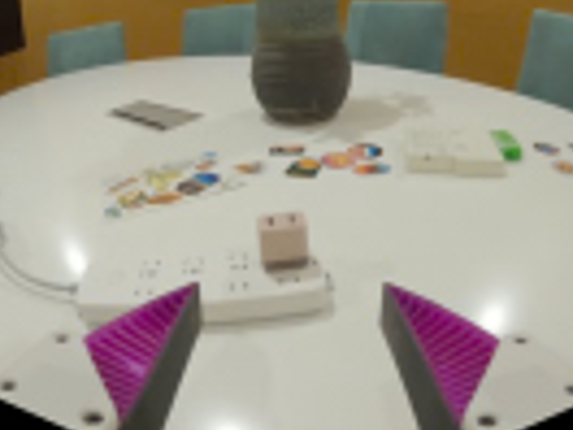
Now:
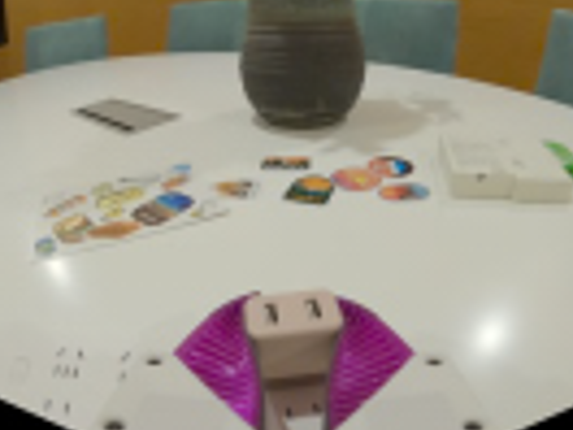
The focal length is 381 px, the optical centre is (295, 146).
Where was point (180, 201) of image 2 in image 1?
[210, 178]
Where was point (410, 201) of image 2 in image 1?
[376, 175]
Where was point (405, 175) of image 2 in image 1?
[375, 157]
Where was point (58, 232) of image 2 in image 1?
[121, 202]
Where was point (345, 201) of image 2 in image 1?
[328, 176]
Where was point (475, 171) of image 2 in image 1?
[423, 153]
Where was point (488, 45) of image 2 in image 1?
[484, 40]
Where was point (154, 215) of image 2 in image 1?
[192, 187]
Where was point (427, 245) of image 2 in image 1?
[382, 203]
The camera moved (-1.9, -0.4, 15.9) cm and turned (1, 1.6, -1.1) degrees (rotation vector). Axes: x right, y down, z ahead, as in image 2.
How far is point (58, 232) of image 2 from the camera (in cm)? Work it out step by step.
Same point in image 1: (121, 202)
Lens distortion: too large to triangulate
Depth ≈ 32.5 cm
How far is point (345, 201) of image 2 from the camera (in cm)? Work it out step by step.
Same point in image 1: (328, 176)
Lens distortion: small
Without the rotation = (328, 176) rotated by (-1, -1.6, 1.1) degrees = (317, 183)
Parallax in x = 317 − 345 = -28 px
Pixels from centre = 317 − 295 = 22 px
Depth = (focal length × move right − pixels from centre × move ahead) ÷ parallax = (381 × (-1.9) − 22 × 15.9) ÷ (-28) = (-723.9 − 349.8) ÷ (-28) = -1073.7 ÷ (-28) = 38.3 cm
